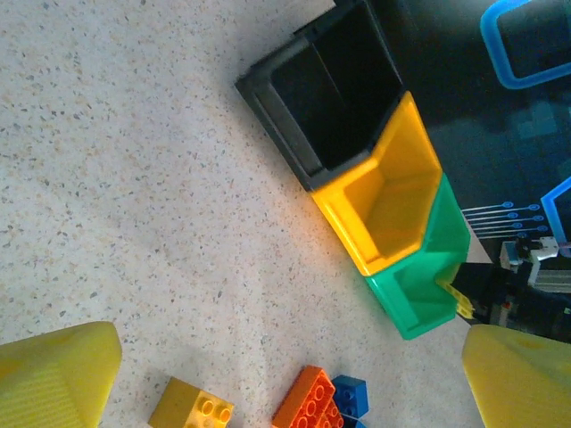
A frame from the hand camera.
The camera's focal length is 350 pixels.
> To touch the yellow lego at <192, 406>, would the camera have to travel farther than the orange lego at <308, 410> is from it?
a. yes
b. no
b
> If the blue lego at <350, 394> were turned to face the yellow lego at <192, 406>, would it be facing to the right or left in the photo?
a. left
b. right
a
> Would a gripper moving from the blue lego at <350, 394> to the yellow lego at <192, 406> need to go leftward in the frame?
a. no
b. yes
b
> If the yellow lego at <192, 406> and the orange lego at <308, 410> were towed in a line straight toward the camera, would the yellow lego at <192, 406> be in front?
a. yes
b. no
a
